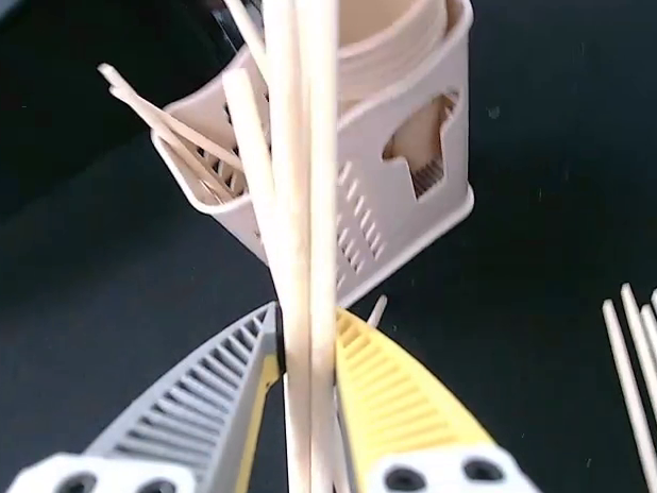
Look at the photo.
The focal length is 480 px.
<question>Report the depth value at the basket at column 393, row 219. Use inches. Tell me briefly.</question>
<answer>Estimated at 11.9 inches.</answer>
<question>How far does the camera sit from the spot at pixel column 145, row 157? Use inches. Answer in a sentence.</question>
<answer>The spot at pixel column 145, row 157 sits about 18.3 inches away.</answer>
<question>What's the as-the-crow-flies distance from the basket at column 393, row 219 to the spot at pixel column 418, row 10? Use inches. Tell me briefly.</question>
<answer>Roughly 5.1 inches in a straight line.</answer>
